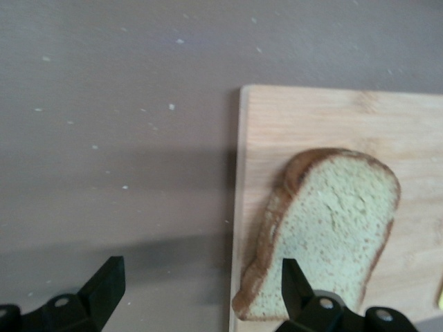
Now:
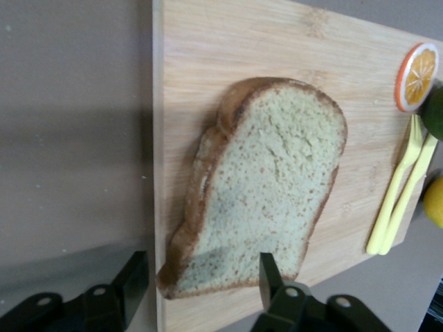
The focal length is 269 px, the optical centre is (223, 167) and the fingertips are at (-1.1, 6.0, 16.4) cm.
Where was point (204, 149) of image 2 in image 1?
[273, 203]
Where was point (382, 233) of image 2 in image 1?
out of view
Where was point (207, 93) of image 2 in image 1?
[277, 161]
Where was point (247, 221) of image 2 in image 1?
[307, 262]
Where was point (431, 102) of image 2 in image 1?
out of view
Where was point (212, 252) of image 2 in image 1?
[277, 285]
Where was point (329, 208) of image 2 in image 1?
[388, 256]
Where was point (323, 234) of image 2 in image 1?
[384, 282]
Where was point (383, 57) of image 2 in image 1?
[437, 120]
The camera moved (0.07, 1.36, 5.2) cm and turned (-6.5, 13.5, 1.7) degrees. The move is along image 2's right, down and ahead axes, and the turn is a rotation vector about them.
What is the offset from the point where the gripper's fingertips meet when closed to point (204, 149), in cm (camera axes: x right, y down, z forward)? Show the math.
In image 1: (273, 203)
Lens distortion: small
Without the rotation = (273, 203) rotated by (6.5, -13.5, -1.7) degrees = (209, 171)
Disparity in y = 171 − 149 = 22 px
Pixels from centre = 171 − 167 = 4 px
Depth = (focal length × move down − pixels from centre × move ahead) / disparity = (269 × 1.36 − 4 × 5.2) / 22 = (365.84 − 20.8) / 22 = 345.04 / 22 = 15.7 cm
Right of the camera = (x − centre x) × depth / focal length = (204 − 223) × 15.7 / 269 = -1.1 cm
Down from the camera = (y − centre y) × depth / focal length = (149 − 167) × 15.7 / 269 = -1.1 cm
From the fingertips = (right, down, depth) − fingertips = (-1.1, -1.1, 15.7) − (-1.1, 6.0, 16.4) = (0.0, -7.1, -0.7) cm
Is that point where the fingertips would close? no
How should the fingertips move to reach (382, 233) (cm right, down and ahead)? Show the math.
In image 1: out of view, so can't triangulate
Depth ≈ 29.4 cm
Right of the camera ≈ 17.6 cm
Down from the camera ≈ 7.3 cm
From the fingertips = (right, down, depth) − fingertips = (17.6, 7.3, 29.4) − (-1.1, 6.0, 16.4) = (18.7, 1.3, 13.0) cm
Is that point where the fingertips would close? no
